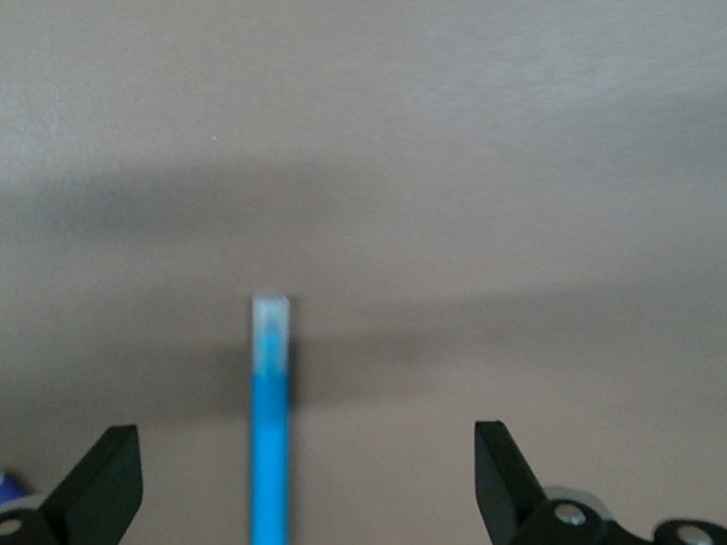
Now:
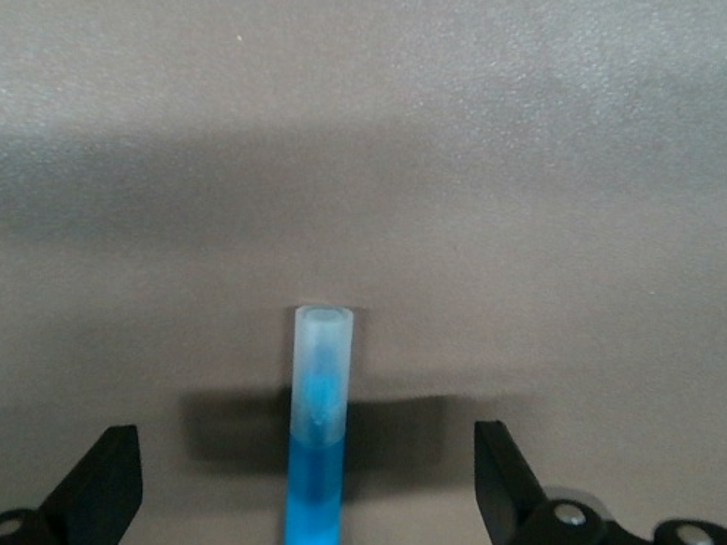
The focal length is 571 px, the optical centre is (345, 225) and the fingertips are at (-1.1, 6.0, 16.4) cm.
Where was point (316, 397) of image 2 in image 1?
[267, 348]
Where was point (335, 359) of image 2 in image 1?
[278, 327]
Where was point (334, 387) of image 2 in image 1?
[278, 343]
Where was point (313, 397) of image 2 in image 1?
[266, 351]
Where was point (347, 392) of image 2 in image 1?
[286, 347]
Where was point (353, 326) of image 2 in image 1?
[289, 308]
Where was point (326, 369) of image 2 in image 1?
[273, 333]
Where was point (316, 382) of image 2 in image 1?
[267, 341]
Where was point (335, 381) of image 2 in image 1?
[279, 341]
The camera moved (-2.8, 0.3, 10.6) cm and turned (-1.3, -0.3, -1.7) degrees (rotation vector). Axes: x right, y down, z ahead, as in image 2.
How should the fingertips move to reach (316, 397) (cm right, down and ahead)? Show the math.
Match in image 1: (267, 348)
Lens distortion: small
Without the rotation = (267, 348) rotated by (1.3, 0.3, 1.7) degrees = (267, 332)
Parallax in y = 332 - 397 = -65 px
Pixels from centre = 332 - 225 = 107 px
Depth = (focal length · move down - pixels from centre · move ahead) / parallax = (571 · 0.3 - 107 · 10.6) / (-65) = (171.3 - 1134.2) / (-65) = -962.9 / (-65) = 14.8 cm
Right of the camera = (x - centre x) · depth / focal length = (316 - 345) · 14.8 / 571 = -0.8 cm
Down from the camera = (y - centre y) · depth / focal length = (397 - 225) · 14.8 / 571 = 4.5 cm
Offset = (right, down, depth) - fingertips = (-0.8, 4.5, 14.8) - (-1.1, 6.0, 16.4) = (0.3, -1.5, -1.6) cm
Between the fingers? maybe
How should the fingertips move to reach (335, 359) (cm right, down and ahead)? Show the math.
Match in image 1: (278, 327)
Lens distortion: too large to triangulate
Depth ≈ 14.9 cm
Right of the camera = (x - centre x) · depth / focal length = (335 - 345) · 14.9 / 571 = -0.3 cm
Down from the camera = (y - centre y) · depth / focal length = (359 - 225) · 14.9 / 571 = 3.5 cm
Offset = (right, down, depth) - fingertips = (-0.3, 3.5, 14.9) - (-1.1, 6.0, 16.4) = (0.8, -2.5, -1.5) cm
Between the fingers? no
